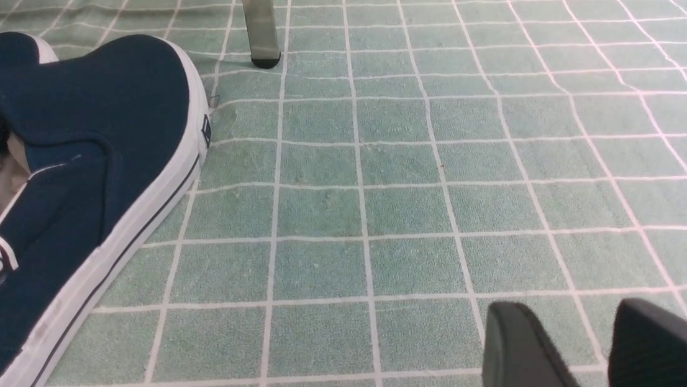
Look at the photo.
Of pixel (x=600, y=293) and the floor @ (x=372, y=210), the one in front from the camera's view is pixel (x=600, y=293).
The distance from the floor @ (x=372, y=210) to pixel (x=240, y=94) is 144 mm.
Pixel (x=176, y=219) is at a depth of 302 mm.
